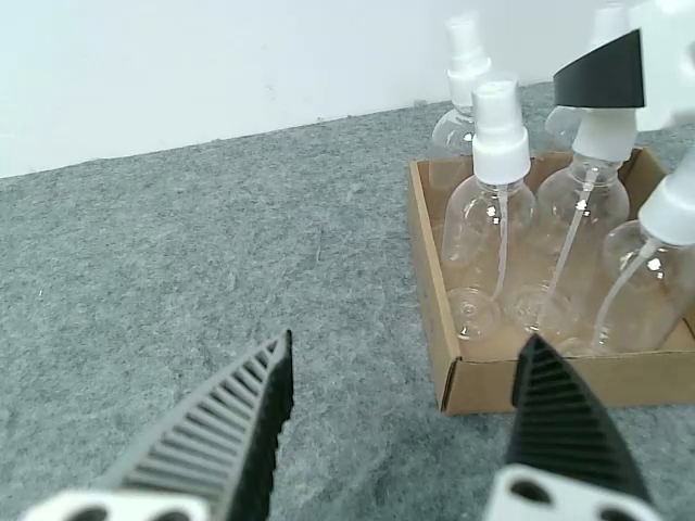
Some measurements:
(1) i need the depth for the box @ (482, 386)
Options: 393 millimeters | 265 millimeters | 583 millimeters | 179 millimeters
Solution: 265 millimeters
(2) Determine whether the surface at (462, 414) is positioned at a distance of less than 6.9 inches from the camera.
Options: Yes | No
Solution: No
